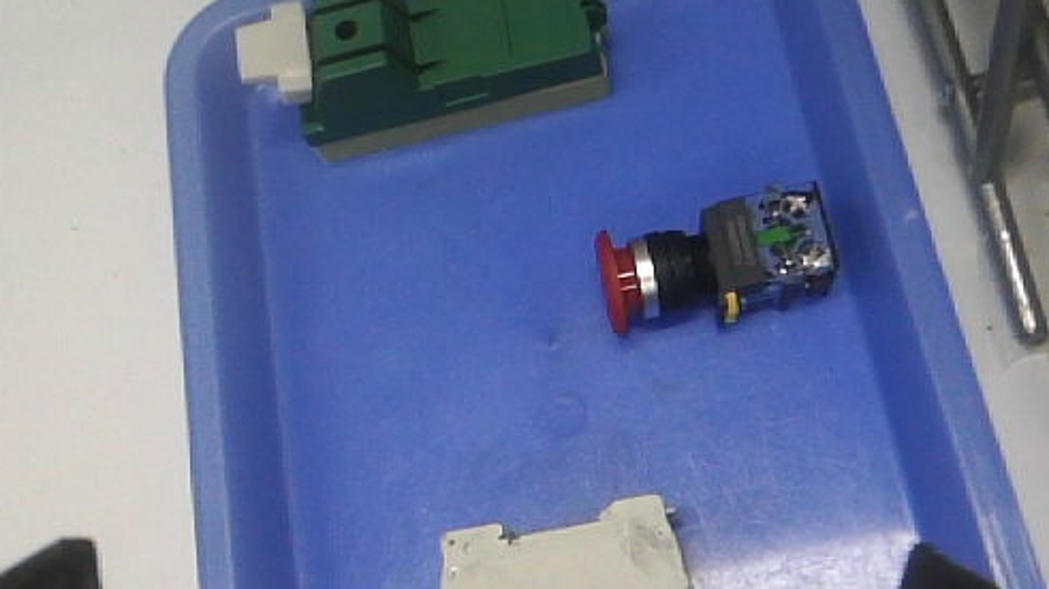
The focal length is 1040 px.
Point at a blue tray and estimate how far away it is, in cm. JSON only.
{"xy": [409, 370], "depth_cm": 38.7}
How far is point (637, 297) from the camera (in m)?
0.35
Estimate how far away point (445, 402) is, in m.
0.38
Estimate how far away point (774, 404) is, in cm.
35.6
